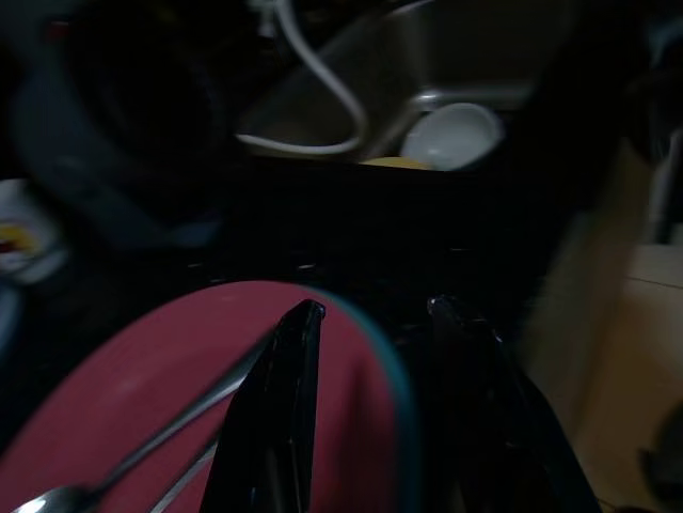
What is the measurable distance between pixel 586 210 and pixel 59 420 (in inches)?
13.06

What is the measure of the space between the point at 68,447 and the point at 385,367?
18.1 centimetres

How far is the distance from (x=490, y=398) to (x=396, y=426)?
117 millimetres

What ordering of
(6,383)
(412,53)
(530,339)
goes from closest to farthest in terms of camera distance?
(530,339) < (6,383) < (412,53)

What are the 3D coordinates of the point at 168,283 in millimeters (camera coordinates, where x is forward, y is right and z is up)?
(355, -145, -25)

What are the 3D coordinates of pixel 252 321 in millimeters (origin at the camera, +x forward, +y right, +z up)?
(259, -55, -41)

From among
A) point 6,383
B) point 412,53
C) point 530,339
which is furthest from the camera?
point 412,53

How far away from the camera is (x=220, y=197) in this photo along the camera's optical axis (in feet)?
1.282

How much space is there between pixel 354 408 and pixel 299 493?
0.430 ft

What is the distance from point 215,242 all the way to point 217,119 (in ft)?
0.348

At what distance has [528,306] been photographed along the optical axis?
0.226 metres

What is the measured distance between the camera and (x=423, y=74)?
0.788 metres

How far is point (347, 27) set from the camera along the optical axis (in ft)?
2.233

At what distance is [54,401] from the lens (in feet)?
0.824

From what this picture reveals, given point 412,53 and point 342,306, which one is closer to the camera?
point 342,306

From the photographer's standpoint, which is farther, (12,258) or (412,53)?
(412,53)

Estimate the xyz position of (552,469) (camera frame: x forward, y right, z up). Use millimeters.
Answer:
(61, 30, -31)

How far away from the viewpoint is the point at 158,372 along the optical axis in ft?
0.846

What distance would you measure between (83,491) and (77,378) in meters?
0.069

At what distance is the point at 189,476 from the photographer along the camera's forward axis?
0.204m

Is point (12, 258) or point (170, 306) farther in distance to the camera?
point (12, 258)

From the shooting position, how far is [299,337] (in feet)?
0.300

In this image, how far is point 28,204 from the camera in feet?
1.329
